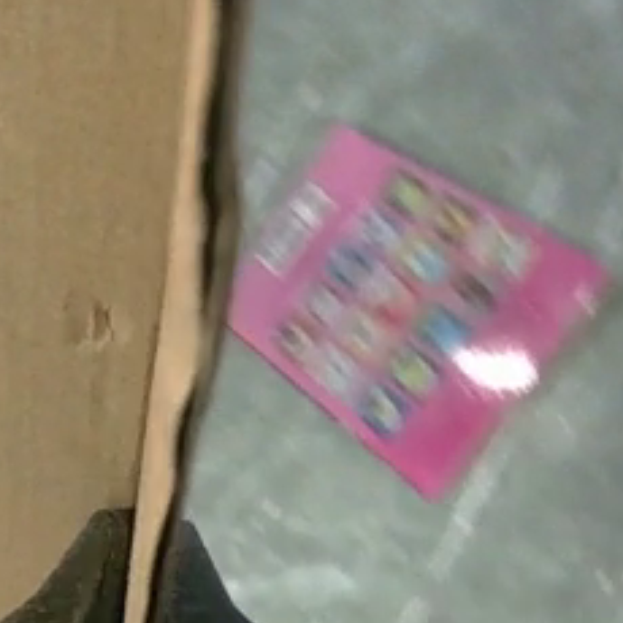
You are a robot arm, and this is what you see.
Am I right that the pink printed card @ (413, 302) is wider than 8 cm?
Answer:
yep
